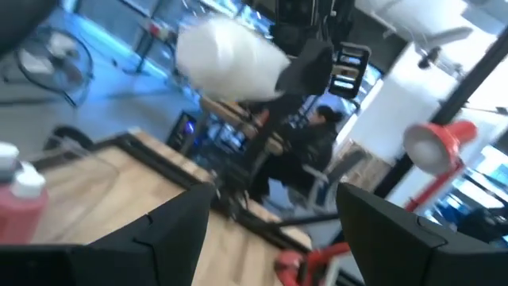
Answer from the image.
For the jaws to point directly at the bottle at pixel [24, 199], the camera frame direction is down.
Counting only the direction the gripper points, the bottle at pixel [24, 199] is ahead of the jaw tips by 16.1 centimeters.
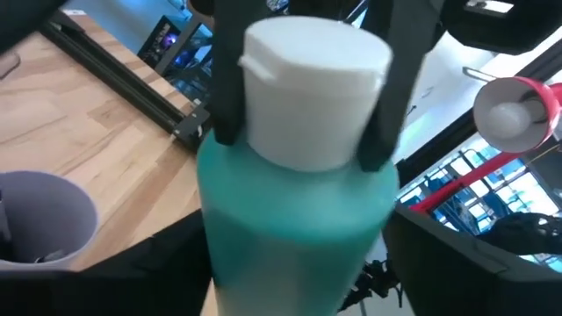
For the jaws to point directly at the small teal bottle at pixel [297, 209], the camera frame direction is up.
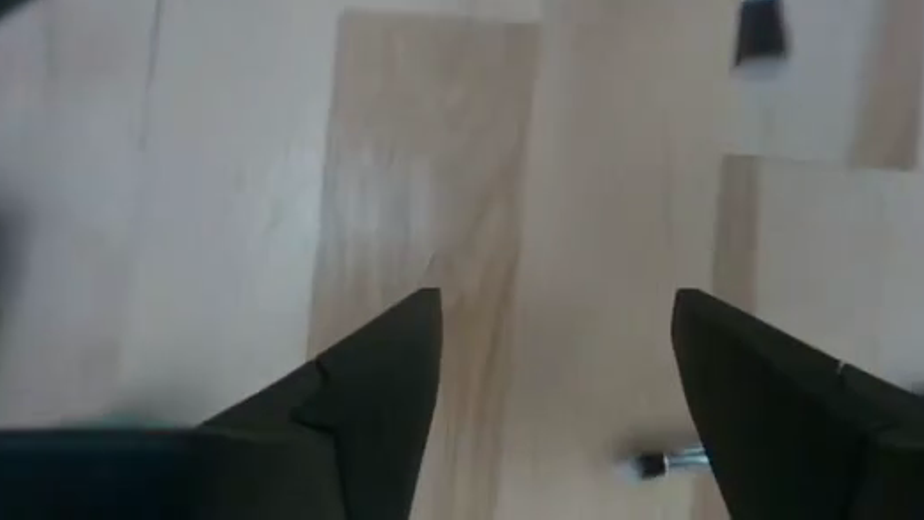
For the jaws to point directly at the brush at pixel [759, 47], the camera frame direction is up.
